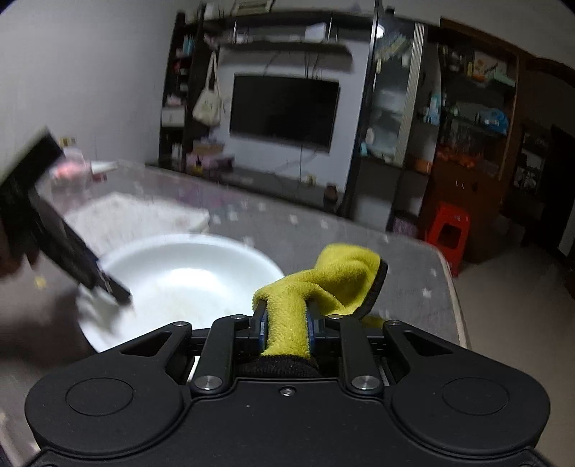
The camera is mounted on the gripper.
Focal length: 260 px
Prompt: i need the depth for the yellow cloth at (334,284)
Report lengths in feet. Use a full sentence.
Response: In camera coordinates, the yellow cloth at (334,284) has a depth of 0.5 feet.

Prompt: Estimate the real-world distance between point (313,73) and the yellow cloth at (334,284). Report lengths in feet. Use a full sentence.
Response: Going straight from point (313,73) to the yellow cloth at (334,284) covers 7.9 feet.

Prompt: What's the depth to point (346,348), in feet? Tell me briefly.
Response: The camera depth at point (346,348) is 0.2 feet.

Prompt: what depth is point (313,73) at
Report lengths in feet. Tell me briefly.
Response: Point (313,73) has a depth from the camera of 6.7 feet.

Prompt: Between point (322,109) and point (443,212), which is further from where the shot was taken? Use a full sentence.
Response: Out of point (443,212) and point (322,109), the one further from the camera is point (322,109).

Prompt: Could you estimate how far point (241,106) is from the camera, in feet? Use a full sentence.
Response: The estimated depth of point (241,106) from the camera is 7.8 feet.

